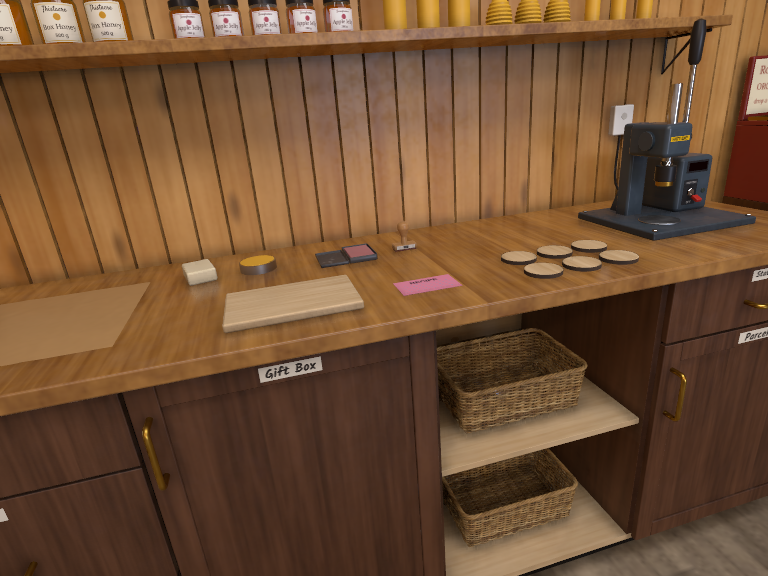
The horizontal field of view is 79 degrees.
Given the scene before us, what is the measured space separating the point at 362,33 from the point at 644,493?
1335 mm

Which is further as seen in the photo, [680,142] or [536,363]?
[536,363]

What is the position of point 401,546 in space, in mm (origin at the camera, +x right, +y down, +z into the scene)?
(40, 584, 1055)

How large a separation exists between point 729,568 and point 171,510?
4.779 ft

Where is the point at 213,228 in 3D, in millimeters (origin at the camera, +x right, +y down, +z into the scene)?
(-471, -164, 1291)

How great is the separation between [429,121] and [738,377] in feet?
3.458

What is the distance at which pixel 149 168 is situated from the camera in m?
1.201

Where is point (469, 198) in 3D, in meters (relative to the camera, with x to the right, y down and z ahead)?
(0.268, -0.281, 1.466)

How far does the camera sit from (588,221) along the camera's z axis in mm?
1363

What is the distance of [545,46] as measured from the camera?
4.502 feet

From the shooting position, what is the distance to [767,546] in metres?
1.340

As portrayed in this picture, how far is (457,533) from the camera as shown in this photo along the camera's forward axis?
1334mm

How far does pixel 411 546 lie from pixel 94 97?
1.291 meters

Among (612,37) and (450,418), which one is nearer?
(450,418)

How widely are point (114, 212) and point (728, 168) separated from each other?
6.563 feet

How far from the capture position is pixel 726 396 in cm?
118.9

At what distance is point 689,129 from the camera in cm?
113.7

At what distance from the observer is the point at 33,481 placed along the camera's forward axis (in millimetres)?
772

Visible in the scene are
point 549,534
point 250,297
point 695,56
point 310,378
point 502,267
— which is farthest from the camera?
point 549,534

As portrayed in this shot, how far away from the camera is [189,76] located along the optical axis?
1158 millimetres

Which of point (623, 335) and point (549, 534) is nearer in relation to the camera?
point (623, 335)

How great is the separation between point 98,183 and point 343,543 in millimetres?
1047

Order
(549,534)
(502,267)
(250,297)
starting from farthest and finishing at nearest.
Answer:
(549,534) → (502,267) → (250,297)
